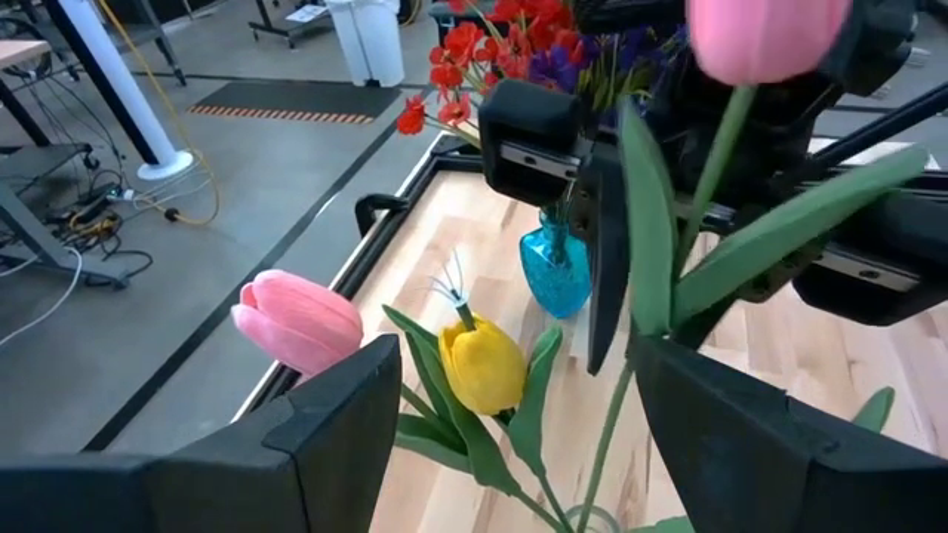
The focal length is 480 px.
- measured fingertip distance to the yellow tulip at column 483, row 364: 0.077 metres
